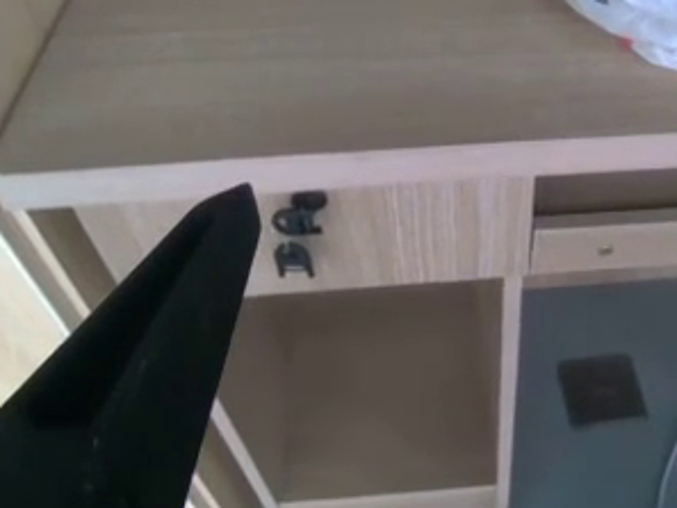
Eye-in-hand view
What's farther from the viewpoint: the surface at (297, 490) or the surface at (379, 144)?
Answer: the surface at (297, 490)
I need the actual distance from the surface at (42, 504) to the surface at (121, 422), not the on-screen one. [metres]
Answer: about 0.013 metres
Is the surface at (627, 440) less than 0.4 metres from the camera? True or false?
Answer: false
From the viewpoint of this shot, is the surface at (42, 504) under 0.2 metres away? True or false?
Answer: true
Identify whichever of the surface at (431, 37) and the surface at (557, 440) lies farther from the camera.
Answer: the surface at (557, 440)
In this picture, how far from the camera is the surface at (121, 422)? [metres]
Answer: about 0.088 metres
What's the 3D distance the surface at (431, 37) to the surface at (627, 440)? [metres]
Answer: about 0.715 metres
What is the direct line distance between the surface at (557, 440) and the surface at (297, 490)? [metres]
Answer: about 0.360 metres
